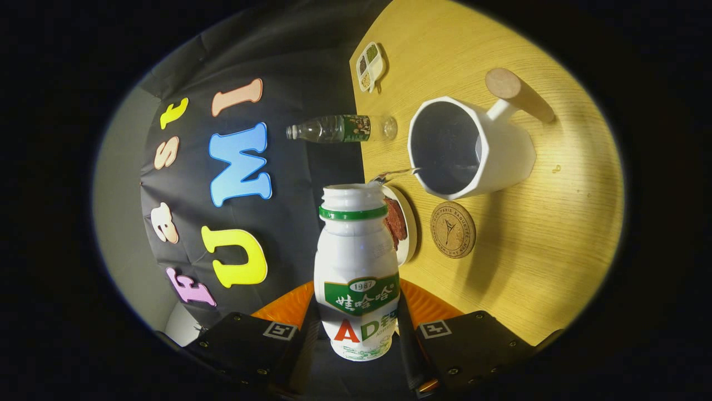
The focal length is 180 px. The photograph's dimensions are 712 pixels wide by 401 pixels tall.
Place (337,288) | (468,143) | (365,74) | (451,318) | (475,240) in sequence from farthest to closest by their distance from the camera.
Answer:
(365,74)
(475,240)
(468,143)
(337,288)
(451,318)

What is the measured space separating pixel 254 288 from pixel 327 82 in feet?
3.55

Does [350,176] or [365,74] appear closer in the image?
[365,74]

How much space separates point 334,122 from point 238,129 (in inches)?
22.03

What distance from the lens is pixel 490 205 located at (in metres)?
0.17

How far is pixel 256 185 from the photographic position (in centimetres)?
60.6

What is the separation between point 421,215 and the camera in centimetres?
32.6

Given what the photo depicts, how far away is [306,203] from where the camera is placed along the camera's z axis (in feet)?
2.12

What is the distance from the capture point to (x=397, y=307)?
10.7cm

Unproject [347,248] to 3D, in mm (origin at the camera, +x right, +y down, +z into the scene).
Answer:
(-7, 24, 93)

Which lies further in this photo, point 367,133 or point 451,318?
point 367,133

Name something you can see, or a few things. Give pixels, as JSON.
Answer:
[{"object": "green neck ring", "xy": [354, 215]}]

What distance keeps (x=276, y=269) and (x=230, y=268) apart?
0.740ft

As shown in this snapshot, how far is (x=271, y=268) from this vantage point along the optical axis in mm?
636

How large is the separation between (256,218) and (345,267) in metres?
0.65

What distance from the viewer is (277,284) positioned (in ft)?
2.11

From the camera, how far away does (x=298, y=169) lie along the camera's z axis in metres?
0.63

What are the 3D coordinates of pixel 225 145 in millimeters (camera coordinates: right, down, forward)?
(-566, -298, 558)
